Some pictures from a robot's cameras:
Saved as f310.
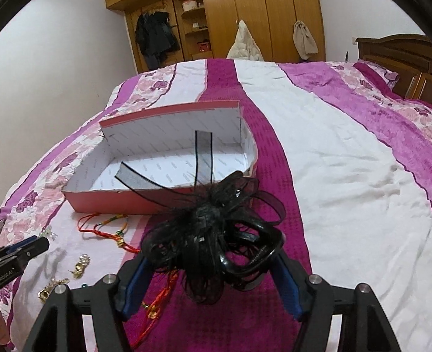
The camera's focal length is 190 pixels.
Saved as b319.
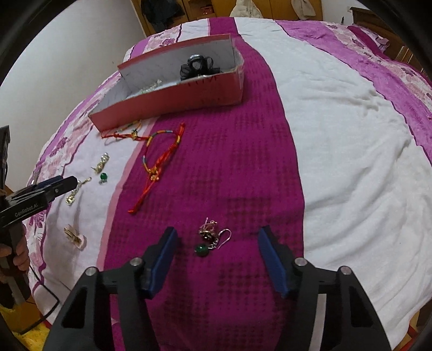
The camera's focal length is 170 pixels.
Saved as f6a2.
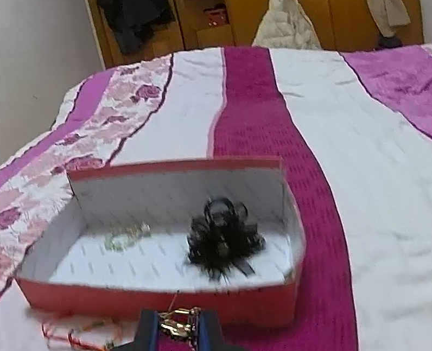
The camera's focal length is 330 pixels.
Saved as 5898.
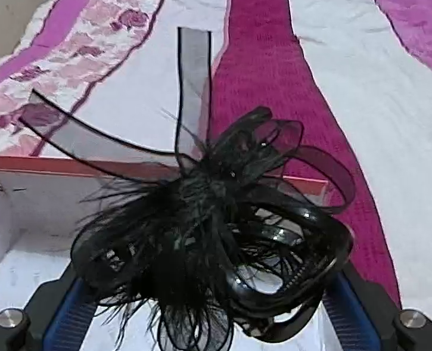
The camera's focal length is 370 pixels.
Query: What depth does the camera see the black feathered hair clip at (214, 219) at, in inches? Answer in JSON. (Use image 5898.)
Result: {"result_in": 4}
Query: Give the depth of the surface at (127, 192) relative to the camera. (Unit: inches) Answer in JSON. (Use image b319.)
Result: {"result_in": 6}
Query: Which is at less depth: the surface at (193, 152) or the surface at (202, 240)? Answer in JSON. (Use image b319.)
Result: {"result": "surface at (202, 240)"}
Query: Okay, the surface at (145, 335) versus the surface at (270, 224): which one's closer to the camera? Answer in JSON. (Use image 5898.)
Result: {"result": "surface at (270, 224)"}
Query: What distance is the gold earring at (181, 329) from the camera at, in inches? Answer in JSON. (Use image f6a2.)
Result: {"result_in": 4}
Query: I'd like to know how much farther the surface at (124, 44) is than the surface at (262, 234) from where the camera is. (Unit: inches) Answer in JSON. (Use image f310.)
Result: {"result_in": 86}
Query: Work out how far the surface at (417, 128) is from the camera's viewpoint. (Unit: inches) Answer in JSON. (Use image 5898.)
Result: {"result_in": 18}
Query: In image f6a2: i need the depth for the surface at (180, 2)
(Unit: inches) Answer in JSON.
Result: {"result_in": 113}
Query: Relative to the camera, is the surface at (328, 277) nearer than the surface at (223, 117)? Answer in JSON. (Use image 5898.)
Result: {"result": true}
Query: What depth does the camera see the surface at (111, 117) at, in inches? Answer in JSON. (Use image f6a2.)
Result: {"result_in": 40}
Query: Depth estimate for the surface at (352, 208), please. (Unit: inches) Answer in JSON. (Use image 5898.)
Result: {"result_in": 13}
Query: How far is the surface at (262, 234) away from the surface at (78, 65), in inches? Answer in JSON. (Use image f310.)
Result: {"result_in": 100}
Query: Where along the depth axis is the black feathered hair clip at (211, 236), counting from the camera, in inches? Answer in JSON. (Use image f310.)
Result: {"result_in": 3}
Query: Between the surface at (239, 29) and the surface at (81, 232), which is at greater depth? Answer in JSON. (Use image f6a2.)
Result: {"result": "surface at (239, 29)"}
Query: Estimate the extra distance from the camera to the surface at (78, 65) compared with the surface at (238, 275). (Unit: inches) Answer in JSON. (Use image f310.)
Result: {"result_in": 54}
